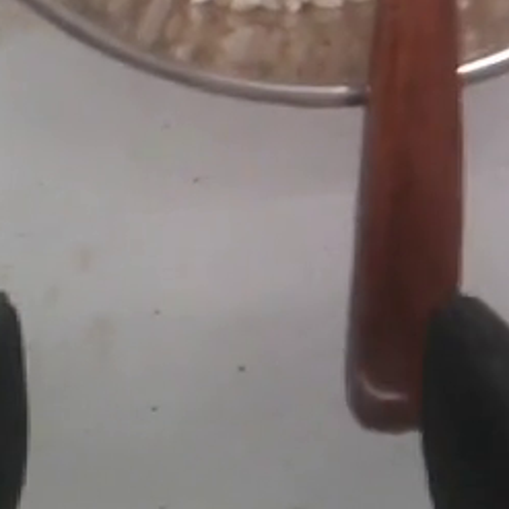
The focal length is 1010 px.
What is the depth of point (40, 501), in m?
0.105
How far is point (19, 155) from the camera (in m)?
0.215
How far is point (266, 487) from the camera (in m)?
0.252
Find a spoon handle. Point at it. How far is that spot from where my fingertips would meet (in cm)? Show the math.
Where the fingertips would meet: at (221, 412), depth ≈ 12.0 cm
Spoon handle: at (411, 108), depth ≈ 13.9 cm
Forward = object depth − fingertip depth = 13.9 − 12.0 = 1.9 cm
Right of the fingertips ≈ 2.6 cm
Down from the fingertips ≈ -3.7 cm
Total distance = √(forward² + right² + down²) = √(1.9² + 2.6² + (-3.7)²) = 4.9 cm
